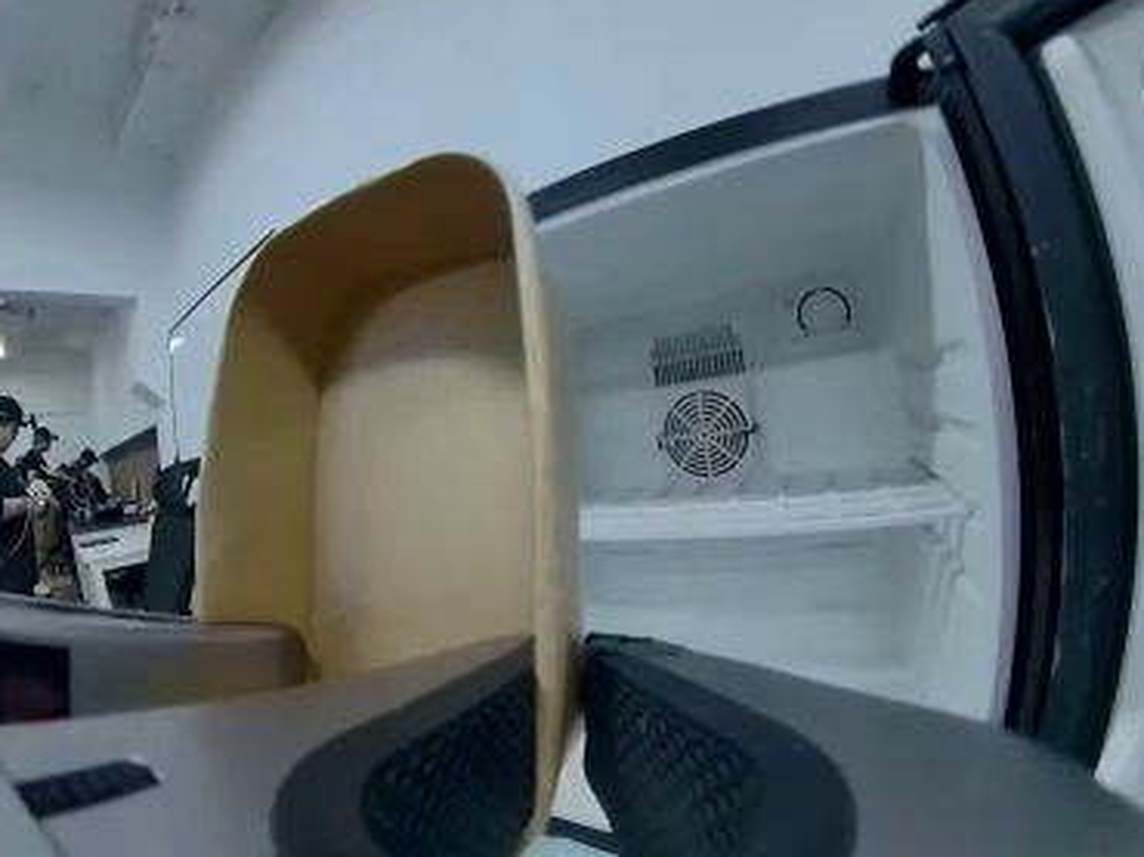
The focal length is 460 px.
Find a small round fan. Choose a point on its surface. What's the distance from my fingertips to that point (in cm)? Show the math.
Where the fingertips would meet: at (541, 624), depth ≈ 10.7 cm
Small round fan: at (703, 434), depth ≈ 42.7 cm
Forward = object depth − fingertip depth = 42.7 − 10.7 = 32.0 cm
Right of the fingertips ≈ 13.2 cm
Down from the fingertips ≈ -2.5 cm
Straight-line distance = √(forward² + right² + down²) = √(32.0² + 13.2² + (-2.5)²) = 34.7 cm
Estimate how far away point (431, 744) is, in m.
0.061
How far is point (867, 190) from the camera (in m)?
0.222
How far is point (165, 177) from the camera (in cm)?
226.0
